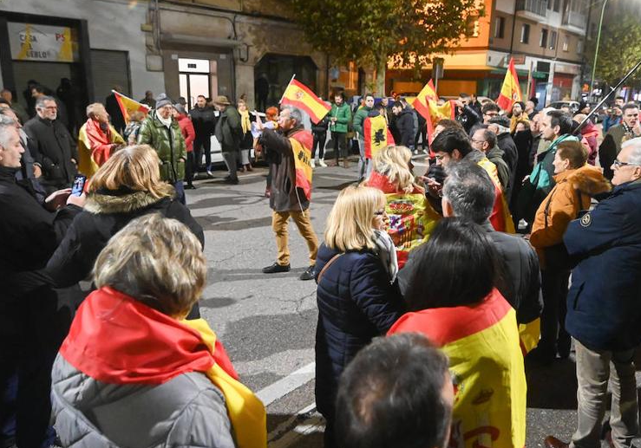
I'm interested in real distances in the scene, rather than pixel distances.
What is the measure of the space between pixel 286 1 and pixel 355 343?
19.5 meters

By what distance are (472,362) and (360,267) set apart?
2.58 ft

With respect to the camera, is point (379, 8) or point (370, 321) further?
point (379, 8)

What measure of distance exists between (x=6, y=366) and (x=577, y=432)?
346 centimetres

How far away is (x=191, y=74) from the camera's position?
18062 mm

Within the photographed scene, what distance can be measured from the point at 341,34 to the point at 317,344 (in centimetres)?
1691

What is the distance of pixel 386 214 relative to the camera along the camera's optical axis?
11.4ft

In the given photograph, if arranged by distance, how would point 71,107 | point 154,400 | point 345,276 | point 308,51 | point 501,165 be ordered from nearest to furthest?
1. point 154,400
2. point 345,276
3. point 501,165
4. point 71,107
5. point 308,51

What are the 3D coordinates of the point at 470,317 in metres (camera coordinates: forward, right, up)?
(1.77, 0.57, -0.35)

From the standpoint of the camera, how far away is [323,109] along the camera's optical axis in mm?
7906

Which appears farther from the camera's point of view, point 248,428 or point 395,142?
point 395,142

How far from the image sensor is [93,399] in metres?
1.53

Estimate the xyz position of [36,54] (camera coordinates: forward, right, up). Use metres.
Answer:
(15.16, -8.44, 5.19)

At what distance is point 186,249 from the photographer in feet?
5.83

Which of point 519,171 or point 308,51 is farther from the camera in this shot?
point 308,51

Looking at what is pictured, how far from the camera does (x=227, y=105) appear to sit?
36.1ft

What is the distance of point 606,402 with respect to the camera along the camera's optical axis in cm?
309

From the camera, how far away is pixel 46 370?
3.09 m

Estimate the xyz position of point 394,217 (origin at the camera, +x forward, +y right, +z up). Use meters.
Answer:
(3.51, 0.56, 0.06)

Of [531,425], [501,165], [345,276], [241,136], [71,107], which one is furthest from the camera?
[71,107]

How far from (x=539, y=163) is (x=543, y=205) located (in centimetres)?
196

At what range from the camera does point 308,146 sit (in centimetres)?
615

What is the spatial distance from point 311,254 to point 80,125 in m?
13.7
